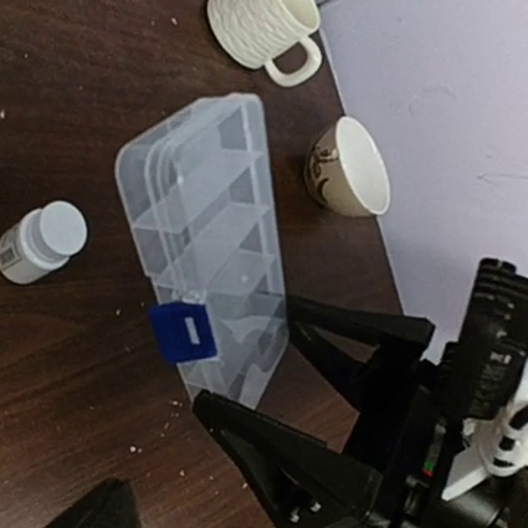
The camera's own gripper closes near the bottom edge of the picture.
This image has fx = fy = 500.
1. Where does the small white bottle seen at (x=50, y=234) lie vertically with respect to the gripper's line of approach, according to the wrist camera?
Up 0.3 in
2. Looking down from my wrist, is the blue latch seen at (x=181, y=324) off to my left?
Yes
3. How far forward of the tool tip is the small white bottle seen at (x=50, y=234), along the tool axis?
5.5 in
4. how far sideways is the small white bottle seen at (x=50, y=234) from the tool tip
Left 5.3 in
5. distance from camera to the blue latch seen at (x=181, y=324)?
6.4 in
